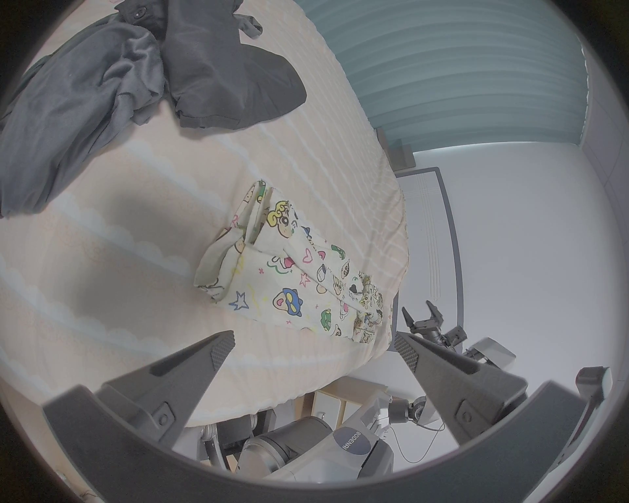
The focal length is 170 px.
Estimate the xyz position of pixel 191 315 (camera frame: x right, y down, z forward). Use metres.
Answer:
(-0.118, 0.062, 0.136)

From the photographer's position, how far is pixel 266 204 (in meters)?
0.18

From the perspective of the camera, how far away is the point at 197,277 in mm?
142

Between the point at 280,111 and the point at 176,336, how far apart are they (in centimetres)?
34.5

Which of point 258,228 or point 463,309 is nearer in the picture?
point 258,228

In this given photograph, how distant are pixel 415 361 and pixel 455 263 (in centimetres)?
123.5

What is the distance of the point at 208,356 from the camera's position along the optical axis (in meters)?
0.06

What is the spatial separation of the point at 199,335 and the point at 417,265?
1.25m

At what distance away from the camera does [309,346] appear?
28.1cm

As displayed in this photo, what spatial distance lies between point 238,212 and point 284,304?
132 mm

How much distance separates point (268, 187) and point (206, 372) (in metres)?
0.19

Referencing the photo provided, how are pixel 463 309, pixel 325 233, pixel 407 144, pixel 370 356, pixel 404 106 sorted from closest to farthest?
pixel 325 233 → pixel 370 356 → pixel 463 309 → pixel 404 106 → pixel 407 144

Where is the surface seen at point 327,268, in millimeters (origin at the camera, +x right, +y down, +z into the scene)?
(24, 30, 306)

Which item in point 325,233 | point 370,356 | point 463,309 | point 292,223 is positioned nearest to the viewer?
point 292,223

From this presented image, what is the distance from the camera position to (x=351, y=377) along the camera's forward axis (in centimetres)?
102.3

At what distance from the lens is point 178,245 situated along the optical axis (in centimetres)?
13.3

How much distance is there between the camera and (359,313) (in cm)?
43.9

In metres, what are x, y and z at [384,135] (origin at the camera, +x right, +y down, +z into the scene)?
(0.682, -1.134, 1.384)

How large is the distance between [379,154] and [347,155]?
0.71 m

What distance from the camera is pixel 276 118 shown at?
24.7cm

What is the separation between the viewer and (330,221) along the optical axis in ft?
1.24

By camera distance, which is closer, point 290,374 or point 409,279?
point 290,374

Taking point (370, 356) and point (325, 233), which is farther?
point (370, 356)
